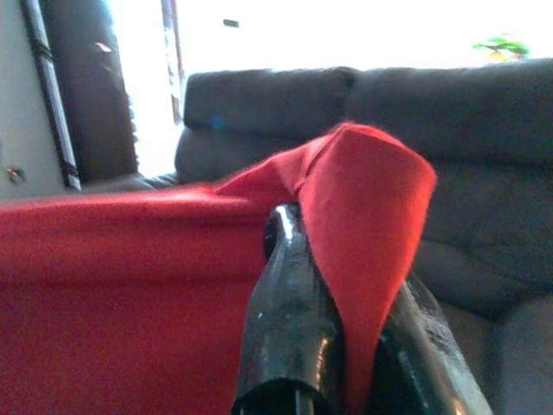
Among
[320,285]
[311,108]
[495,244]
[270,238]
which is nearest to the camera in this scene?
[320,285]

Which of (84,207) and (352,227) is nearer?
(352,227)

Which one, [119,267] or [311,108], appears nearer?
[119,267]

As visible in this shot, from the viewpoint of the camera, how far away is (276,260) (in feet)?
0.208

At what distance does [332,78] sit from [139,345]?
32.30 inches

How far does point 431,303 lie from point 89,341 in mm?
91

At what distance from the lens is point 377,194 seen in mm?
62

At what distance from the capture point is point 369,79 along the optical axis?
31.37 inches

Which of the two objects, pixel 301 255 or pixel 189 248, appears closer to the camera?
pixel 301 255

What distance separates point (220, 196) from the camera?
103mm

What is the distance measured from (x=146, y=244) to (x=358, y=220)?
0.064 m

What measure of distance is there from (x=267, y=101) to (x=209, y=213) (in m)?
0.858

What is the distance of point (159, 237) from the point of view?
9.9 centimetres

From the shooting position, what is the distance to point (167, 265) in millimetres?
100

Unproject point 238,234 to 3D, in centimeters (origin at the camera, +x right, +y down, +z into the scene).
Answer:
(-1.1, 0.9, 10.1)

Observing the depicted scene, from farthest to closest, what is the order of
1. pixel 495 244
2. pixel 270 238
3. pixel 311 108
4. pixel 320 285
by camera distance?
pixel 311 108
pixel 495 244
pixel 270 238
pixel 320 285

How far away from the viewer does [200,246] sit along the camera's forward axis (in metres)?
0.100

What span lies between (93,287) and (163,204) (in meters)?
0.032

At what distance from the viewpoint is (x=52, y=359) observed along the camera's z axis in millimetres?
98

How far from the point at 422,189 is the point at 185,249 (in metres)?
0.065

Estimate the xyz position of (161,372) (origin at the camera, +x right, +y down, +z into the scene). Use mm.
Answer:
(-31, 46, 95)

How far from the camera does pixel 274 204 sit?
0.100 meters

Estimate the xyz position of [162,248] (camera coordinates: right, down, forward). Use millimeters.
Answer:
(-33, 13, 99)
